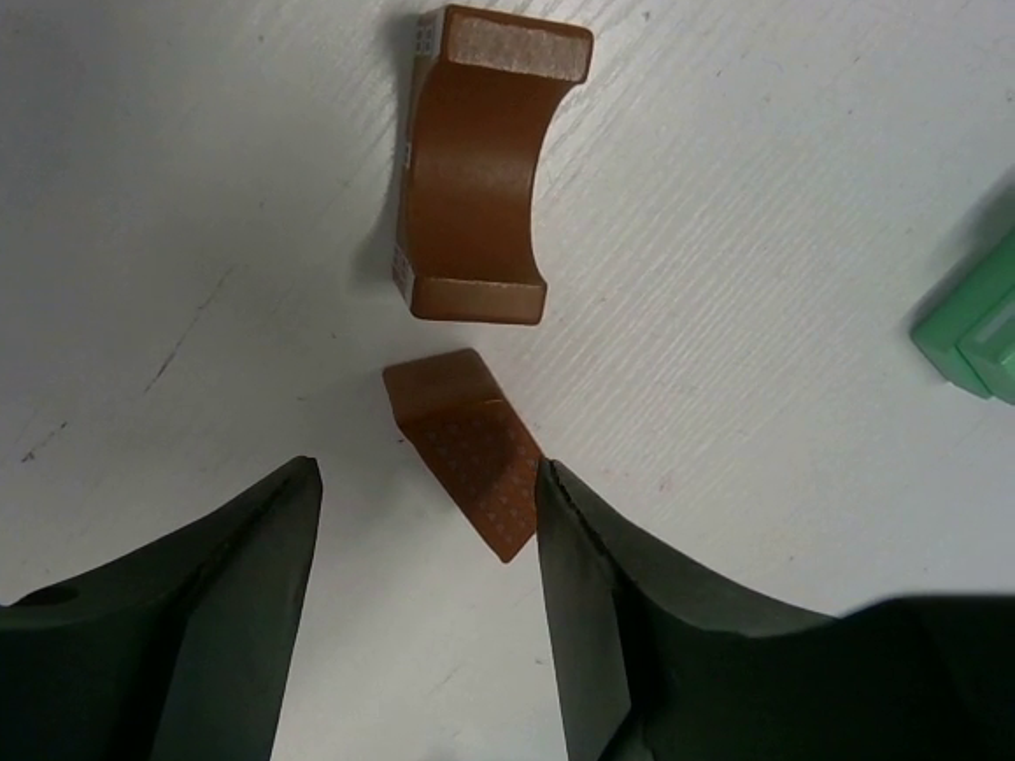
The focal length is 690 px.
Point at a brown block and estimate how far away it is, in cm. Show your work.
Position in the image: (451, 409)
Opposite edges: (433, 474), (518, 419)
Size in the image = √((518 - 433)² + (474 - 419)²) = 101 px
Real size ≈ 2.3 cm
Distance from the camera = focal length · real size / size in the image = 690 · 2.3 / 101 = 15.7 cm
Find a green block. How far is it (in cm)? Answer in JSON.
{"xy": [986, 291], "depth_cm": 19.5}
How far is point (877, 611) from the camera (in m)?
0.04
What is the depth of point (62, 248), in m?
0.15
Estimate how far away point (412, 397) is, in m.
0.16
